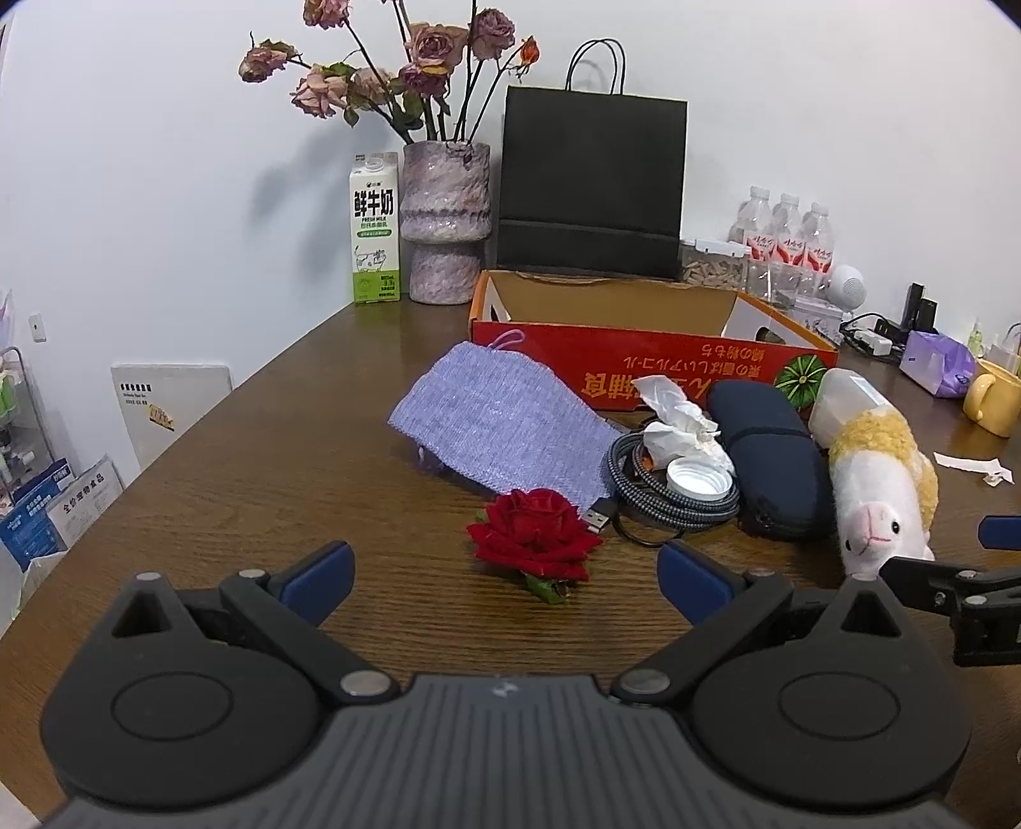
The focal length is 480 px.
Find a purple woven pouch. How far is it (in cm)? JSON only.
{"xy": [491, 412], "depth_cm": 29.5}
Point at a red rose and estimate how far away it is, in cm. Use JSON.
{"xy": [533, 530], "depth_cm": 20.9}
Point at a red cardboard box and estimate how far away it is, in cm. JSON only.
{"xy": [600, 332], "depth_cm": 34.7}
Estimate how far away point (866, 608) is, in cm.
7.3
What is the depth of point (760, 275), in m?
0.620
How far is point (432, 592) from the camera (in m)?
0.215
